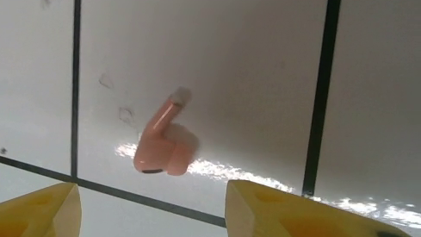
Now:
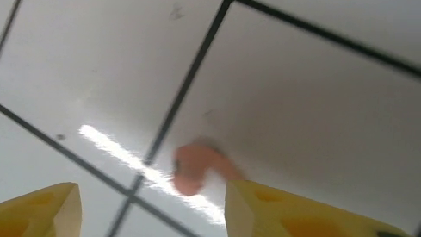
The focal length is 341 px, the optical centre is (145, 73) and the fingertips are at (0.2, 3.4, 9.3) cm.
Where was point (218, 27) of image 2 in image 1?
out of view
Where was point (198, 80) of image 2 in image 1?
[82, 49]
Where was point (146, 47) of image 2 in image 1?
[34, 41]
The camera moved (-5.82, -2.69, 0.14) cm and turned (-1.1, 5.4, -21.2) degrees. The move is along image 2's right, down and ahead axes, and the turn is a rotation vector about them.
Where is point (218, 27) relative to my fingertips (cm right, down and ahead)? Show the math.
In image 1: out of view, so can't triangulate
Depth ≈ 14.4 cm
Right of the camera = (x − centre x) × depth / focal length = (218 − 145) × 14.4 / 341 = 3.1 cm
Down from the camera = (y − centre y) × depth / focal length = (27 − 73) × 14.4 / 341 = -1.9 cm
From the fingertips = (right, down, depth) − fingertips = (3.1, -1.9, 14.4) − (0.2, 3.4, 9.3) = (2.9, -5.3, 5.1) cm
Between the fingers? no
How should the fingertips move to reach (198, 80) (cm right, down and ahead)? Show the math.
In image 1: (82, 49)
Lens distortion: small
Without the rotation = (82, 49) rotated by (1.1, -5.4, 21.2) degrees = (63, 14)
Disparity in x = 63 − 198 = -135 px
Pixels from centre = 63 − 145 = -82 px
Depth = (focal length × move right − pixels from centre × move ahead) / disparity = (341 × (-5.82) − (-82) × 0.14) / (-135) = (-1984.62 − (-11.48)) / (-135) = -1973.14 / (-135) = 14.6 cm
Right of the camera = (x − centre x) × depth / focal length = (198 − 145) × 14.6 / 341 = 2.3 cm
Down from the camera = (y − centre y) × depth / focal length = (80 − 73) × 14.6 / 341 = 0.3 cm
From the fingertips = (right, down, depth) − fingertips = (2.3, 0.3, 14.6) − (0.2, 3.4, 9.3) = (2.1, -3.1, 5.3) cm
Between the fingers? no
